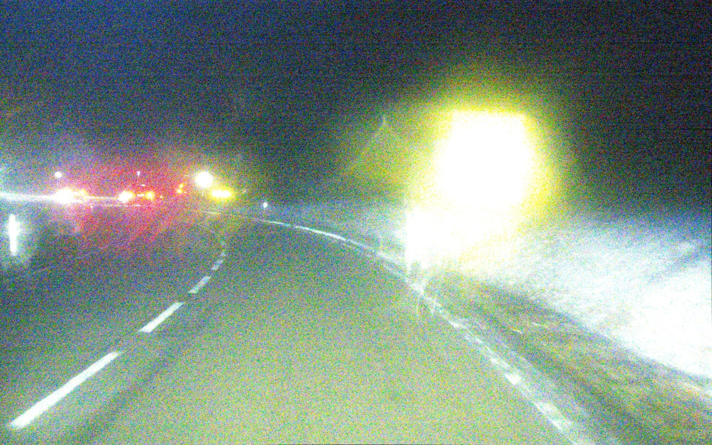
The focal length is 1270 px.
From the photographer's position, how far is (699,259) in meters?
16.2

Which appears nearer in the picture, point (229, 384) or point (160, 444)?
point (160, 444)

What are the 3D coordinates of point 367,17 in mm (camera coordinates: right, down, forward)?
(290, -4228, 26991)

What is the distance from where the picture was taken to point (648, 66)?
85.3ft

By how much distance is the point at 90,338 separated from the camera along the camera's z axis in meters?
13.7

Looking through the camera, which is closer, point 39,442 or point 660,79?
point 39,442

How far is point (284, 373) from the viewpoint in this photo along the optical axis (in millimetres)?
11026

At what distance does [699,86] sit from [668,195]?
302 cm

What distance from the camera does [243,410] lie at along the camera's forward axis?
9147 millimetres

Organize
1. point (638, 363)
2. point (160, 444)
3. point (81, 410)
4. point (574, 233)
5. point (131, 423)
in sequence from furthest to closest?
1. point (574, 233)
2. point (638, 363)
3. point (81, 410)
4. point (131, 423)
5. point (160, 444)

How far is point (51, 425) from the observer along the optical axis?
28.2 ft

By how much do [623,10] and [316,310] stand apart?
11.6 m

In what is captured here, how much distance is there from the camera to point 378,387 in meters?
10.3

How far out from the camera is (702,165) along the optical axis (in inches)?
971

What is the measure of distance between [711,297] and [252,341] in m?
4.80

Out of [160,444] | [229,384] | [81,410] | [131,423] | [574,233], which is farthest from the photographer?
[574,233]

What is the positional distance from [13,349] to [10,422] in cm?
438

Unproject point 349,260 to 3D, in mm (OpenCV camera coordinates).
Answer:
(-87, 896, 27233)

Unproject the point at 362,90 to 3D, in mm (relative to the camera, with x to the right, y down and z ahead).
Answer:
(177, -2691, 26945)

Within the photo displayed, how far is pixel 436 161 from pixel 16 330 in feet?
46.4

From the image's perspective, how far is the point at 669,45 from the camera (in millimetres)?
26011

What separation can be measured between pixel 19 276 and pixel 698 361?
64.9 feet

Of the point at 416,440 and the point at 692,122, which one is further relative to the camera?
the point at 692,122
